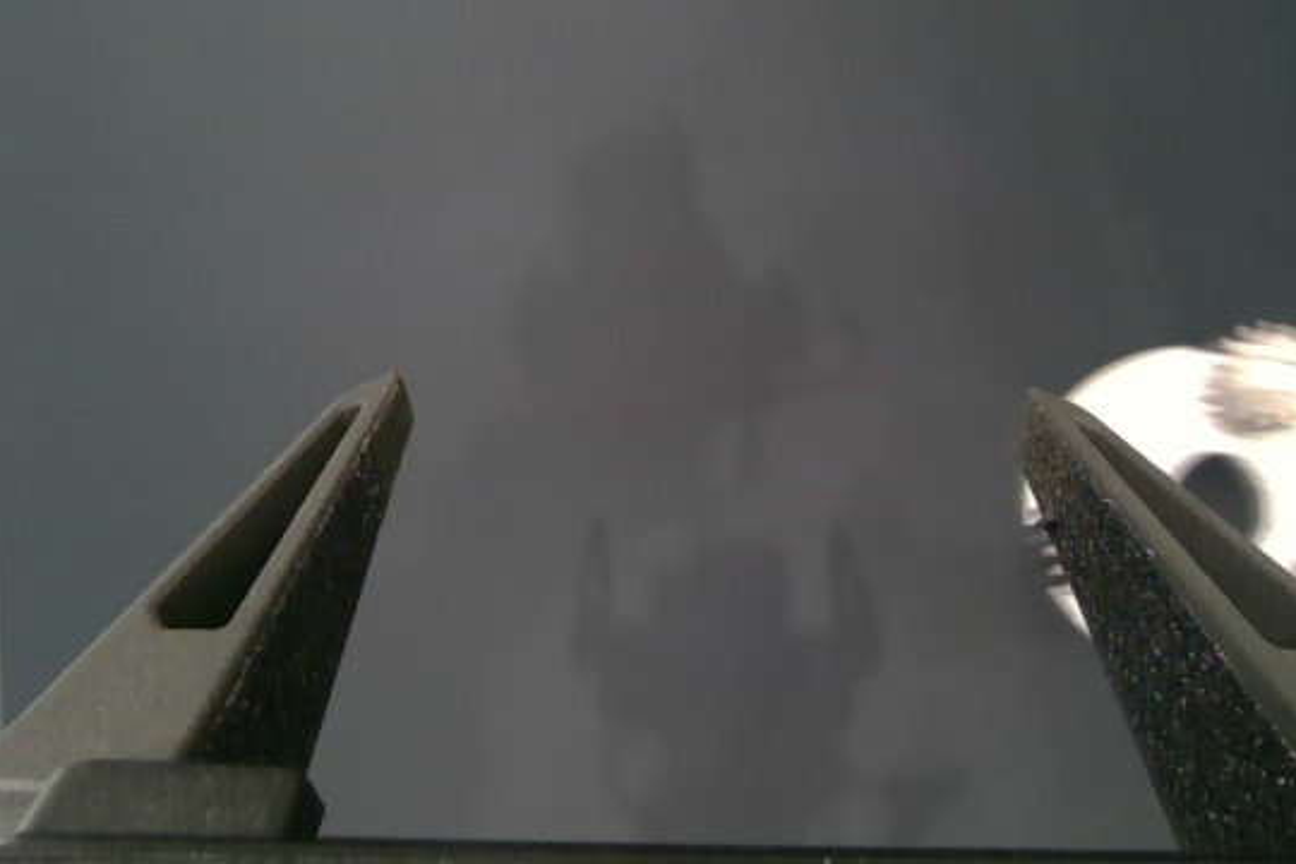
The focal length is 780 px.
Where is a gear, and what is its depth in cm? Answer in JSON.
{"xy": [1285, 370], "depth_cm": 33.7}
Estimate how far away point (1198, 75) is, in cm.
36.4
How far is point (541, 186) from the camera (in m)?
0.386
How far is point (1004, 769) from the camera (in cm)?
33.1
